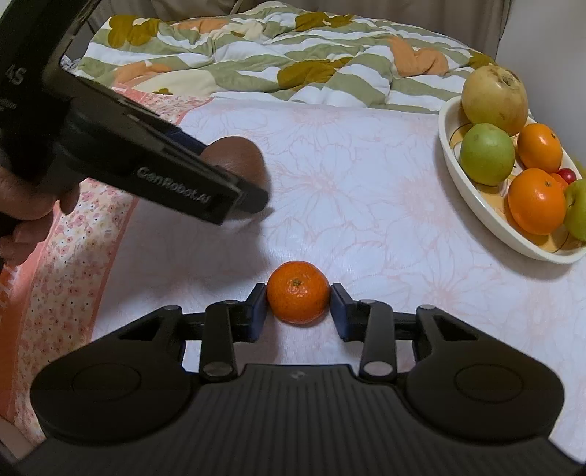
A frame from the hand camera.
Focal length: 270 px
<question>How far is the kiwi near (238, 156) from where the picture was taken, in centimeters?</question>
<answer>17.7 cm.</answer>
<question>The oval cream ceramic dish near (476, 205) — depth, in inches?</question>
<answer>6.6 in.</answer>
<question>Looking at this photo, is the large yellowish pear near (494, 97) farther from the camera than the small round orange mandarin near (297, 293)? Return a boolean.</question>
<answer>True</answer>
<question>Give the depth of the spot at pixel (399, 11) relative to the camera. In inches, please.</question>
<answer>35.8 in.</answer>
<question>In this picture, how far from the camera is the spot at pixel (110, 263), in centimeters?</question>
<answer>18.3 cm.</answer>
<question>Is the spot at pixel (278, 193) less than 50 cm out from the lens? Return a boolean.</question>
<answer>True</answer>
